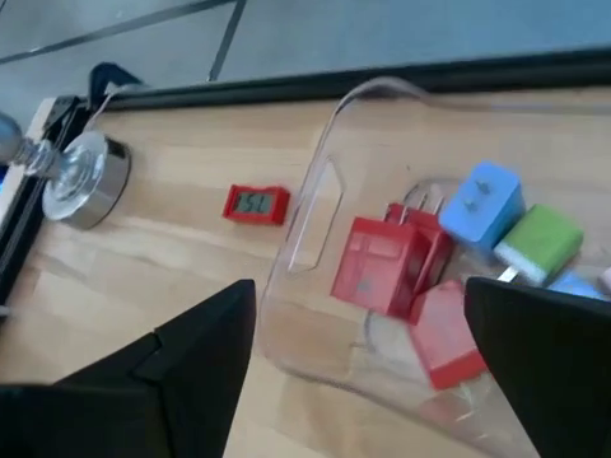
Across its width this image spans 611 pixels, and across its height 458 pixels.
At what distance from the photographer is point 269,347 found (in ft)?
1.123

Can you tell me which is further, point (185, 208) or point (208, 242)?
point (185, 208)

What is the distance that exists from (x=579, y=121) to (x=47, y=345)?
588 mm

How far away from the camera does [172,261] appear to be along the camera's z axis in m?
0.440

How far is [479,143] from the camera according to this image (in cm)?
30.3

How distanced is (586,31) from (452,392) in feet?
4.262

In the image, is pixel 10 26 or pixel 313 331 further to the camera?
pixel 10 26

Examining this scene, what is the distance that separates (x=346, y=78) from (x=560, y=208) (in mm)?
214

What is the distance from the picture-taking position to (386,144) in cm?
34.4

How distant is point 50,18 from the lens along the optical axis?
3.421 meters

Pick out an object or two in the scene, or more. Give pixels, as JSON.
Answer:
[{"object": "clear tray", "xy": [348, 127]}]

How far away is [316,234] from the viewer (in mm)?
354

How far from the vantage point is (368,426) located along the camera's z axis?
28.0 cm

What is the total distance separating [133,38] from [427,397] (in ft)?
9.387

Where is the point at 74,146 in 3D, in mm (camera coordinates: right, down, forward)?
(-299, -107, 550)

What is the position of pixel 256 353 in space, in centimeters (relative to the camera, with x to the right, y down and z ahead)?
(-4.0, 10.3, 34.8)

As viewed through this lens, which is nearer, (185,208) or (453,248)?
(453,248)

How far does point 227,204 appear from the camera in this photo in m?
0.400
